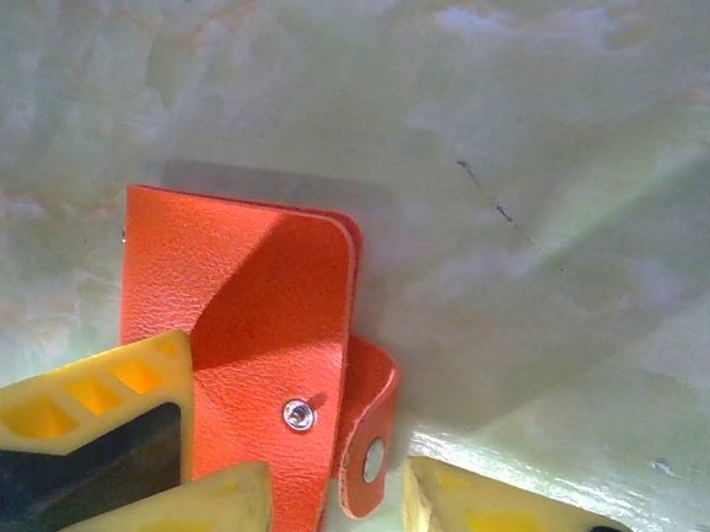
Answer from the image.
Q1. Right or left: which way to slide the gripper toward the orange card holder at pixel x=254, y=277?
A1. Going by the photo, left.

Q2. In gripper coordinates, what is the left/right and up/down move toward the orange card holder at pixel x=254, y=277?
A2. It's 20 mm left and 27 mm up in the gripper's frame.

